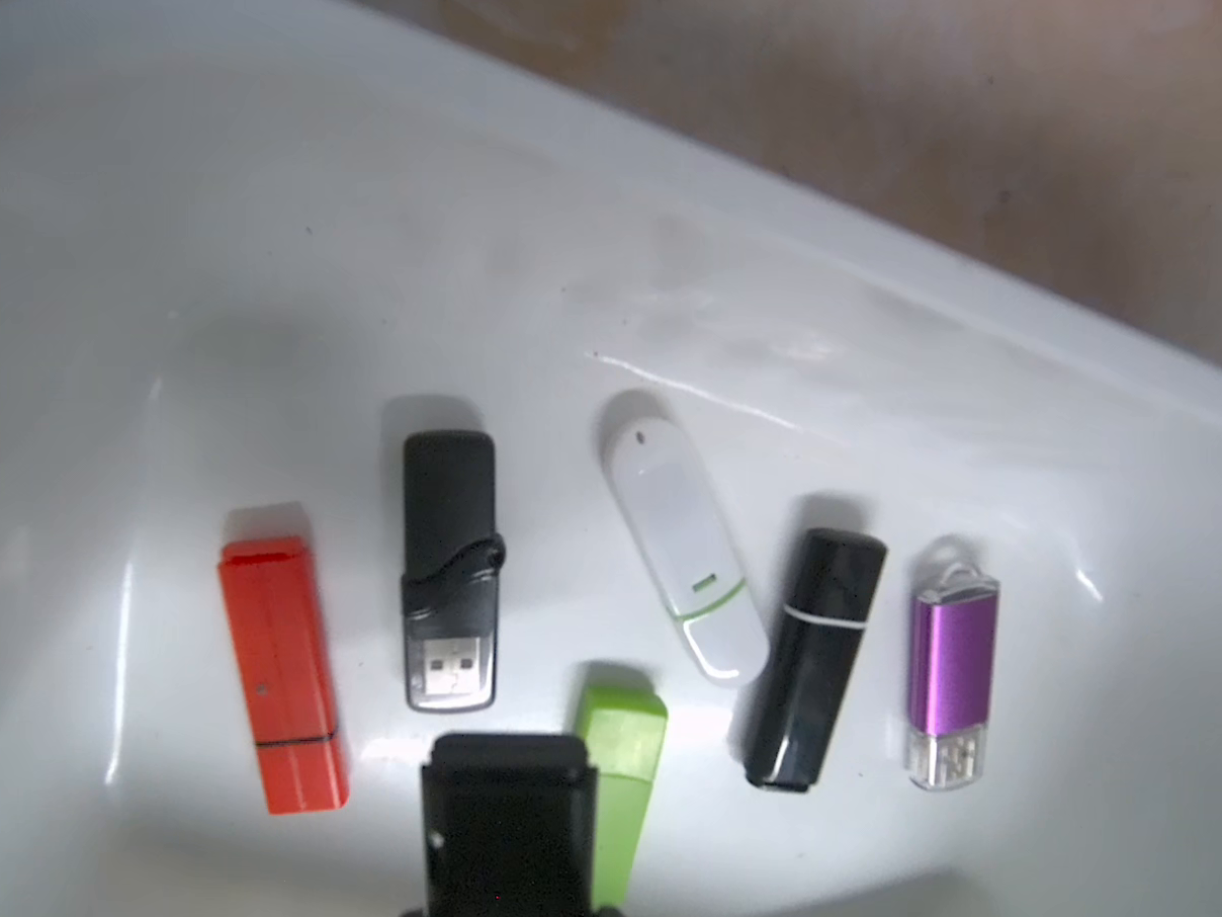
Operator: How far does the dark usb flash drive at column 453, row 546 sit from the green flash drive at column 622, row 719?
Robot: I'd say 5.1 cm.
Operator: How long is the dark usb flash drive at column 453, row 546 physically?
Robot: Somewhere around 5.5 cm.
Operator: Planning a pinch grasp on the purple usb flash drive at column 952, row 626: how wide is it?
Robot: I'd estimate 1.8 cm.
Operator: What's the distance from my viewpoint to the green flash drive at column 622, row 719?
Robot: Roughly 14.5 cm.
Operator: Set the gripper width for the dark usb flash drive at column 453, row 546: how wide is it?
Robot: Probably around 1.8 cm.
